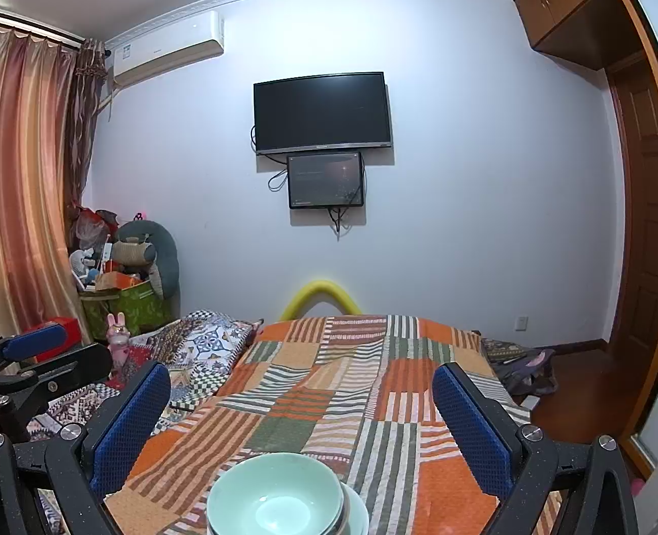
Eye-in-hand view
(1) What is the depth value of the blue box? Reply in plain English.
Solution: This photo doesn't show any blue box.
(2) Camera distance of the point at (507, 293)? Reply in plain English.
Solution: The camera is 1.70 meters from the point at (507, 293).
(3) Give a pixel on a green box, and its distance along the optical axis in m.
Solution: (126, 305), 1.44 meters
